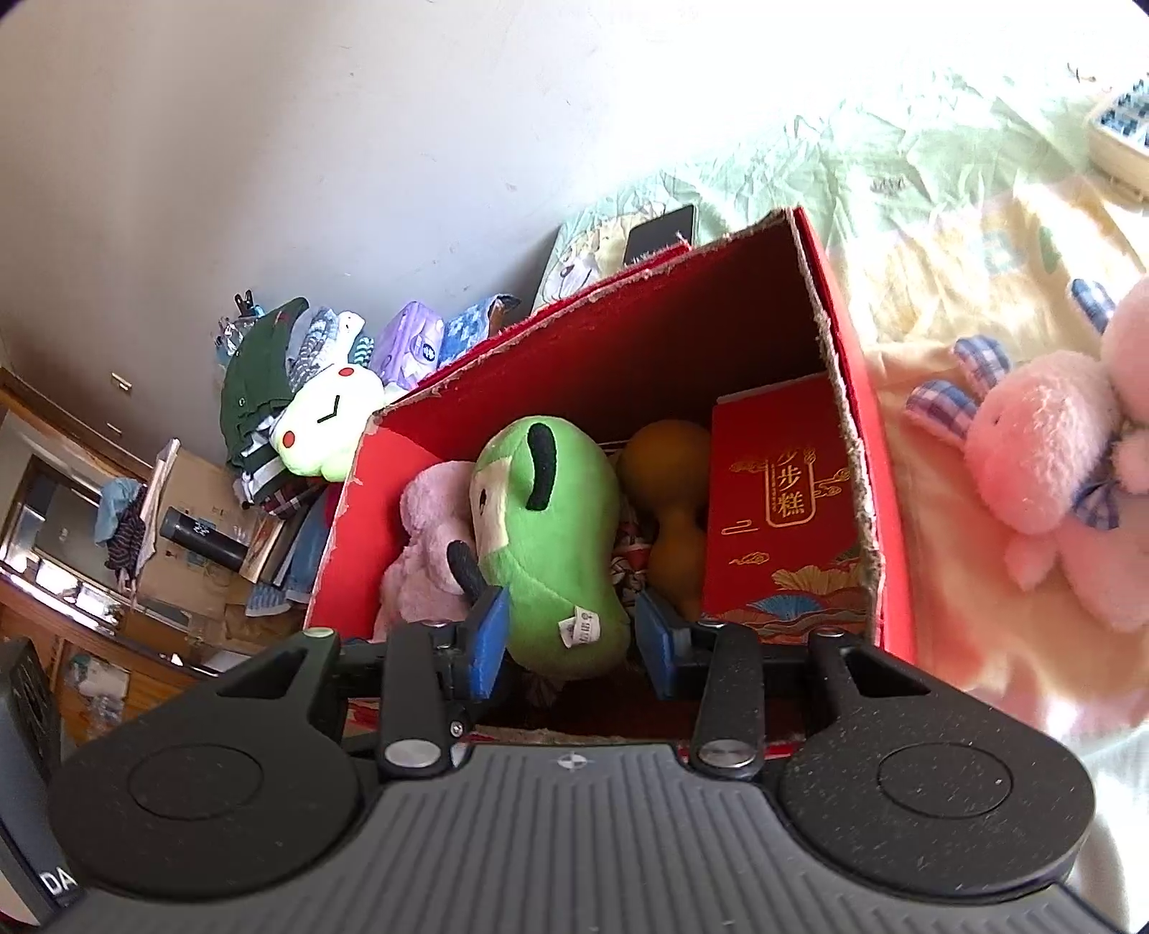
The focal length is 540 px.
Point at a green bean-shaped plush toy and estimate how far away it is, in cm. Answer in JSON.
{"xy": [544, 488], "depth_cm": 21.4}
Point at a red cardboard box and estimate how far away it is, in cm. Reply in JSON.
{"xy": [740, 312], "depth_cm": 22.3}
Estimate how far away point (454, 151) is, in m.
0.552
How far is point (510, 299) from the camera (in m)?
0.672
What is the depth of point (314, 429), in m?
0.493
